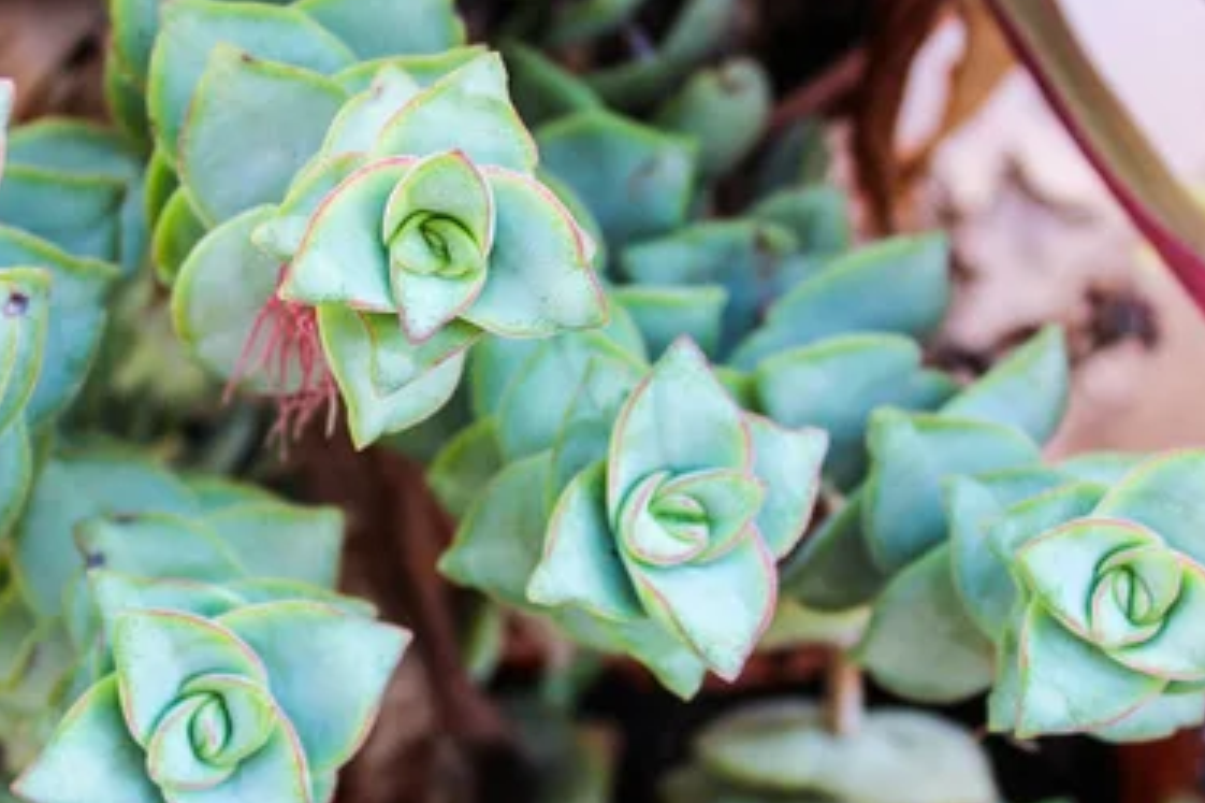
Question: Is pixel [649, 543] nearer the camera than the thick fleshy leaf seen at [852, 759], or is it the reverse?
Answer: pixel [649, 543]

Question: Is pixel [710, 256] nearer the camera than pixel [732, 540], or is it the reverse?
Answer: pixel [732, 540]

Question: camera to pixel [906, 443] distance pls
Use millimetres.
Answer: 250

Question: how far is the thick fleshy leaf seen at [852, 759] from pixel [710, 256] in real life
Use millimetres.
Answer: 69

